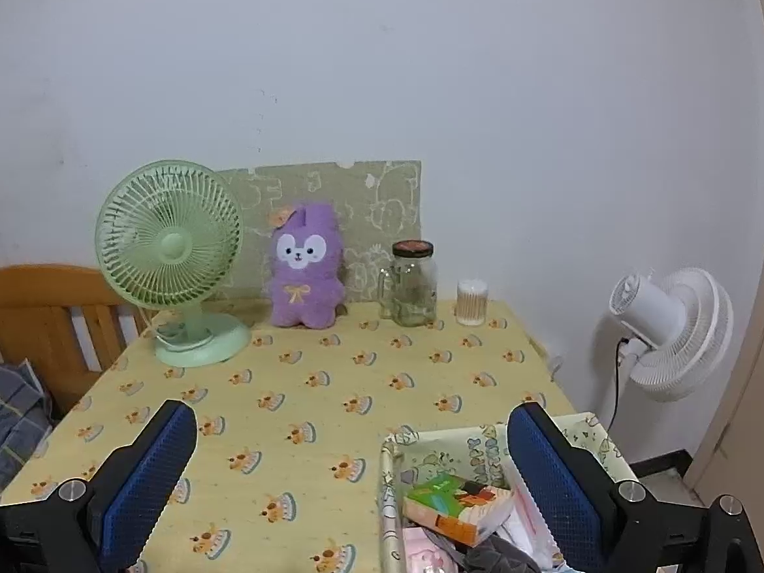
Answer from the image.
Q: Sweeping your eyes across this photo in one direction, from which side, right or left, should you start so that the green desk fan at [170, 221] is seen before the purple plush toy?
Options: right | left
A: left
Q: Someone named the side of the purple plush toy that the green desk fan at [170, 221] is on and got it right. Which side did they name, right or left?
Options: left | right
A: left
Q: Drag the white floor fan at [678, 319] horizontally toward the nearest side edge of the frame. Which of its sides is at the front, left or right?
Options: left | right
A: right
